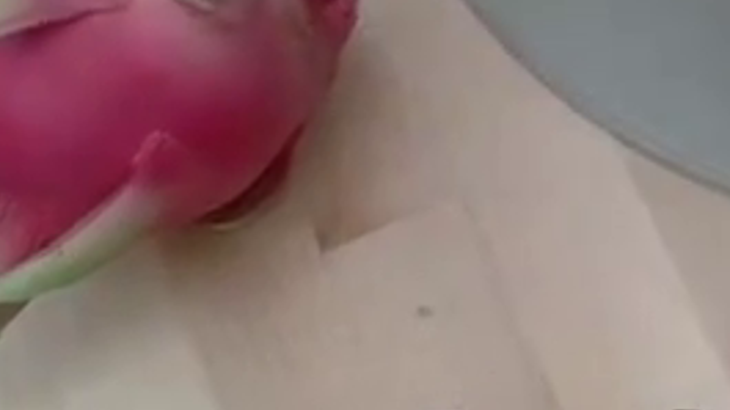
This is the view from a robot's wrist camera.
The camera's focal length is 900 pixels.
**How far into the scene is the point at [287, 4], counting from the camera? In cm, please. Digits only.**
21.8

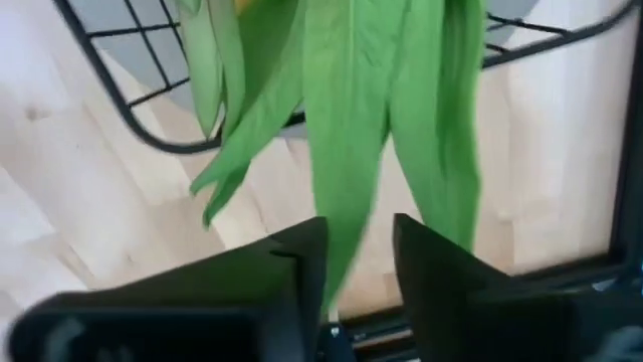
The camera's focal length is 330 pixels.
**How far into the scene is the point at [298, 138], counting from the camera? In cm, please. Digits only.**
27.2

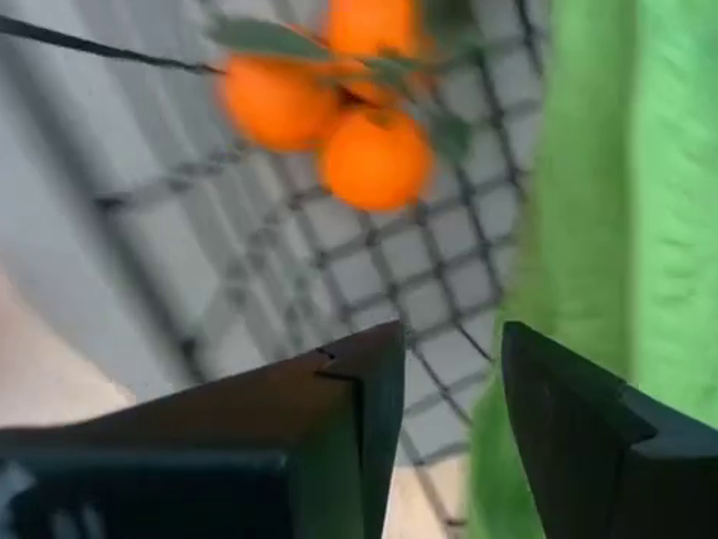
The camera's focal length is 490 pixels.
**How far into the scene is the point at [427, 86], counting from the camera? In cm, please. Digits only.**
20.5

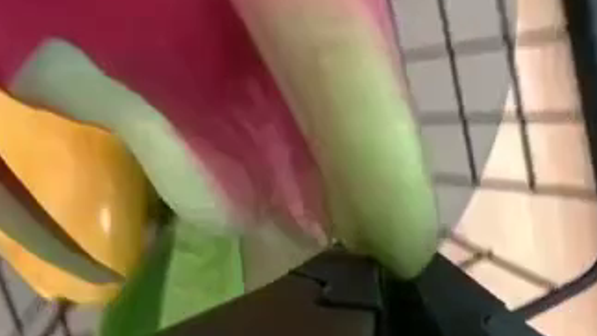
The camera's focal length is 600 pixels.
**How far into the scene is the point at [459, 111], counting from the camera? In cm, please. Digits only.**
31.4

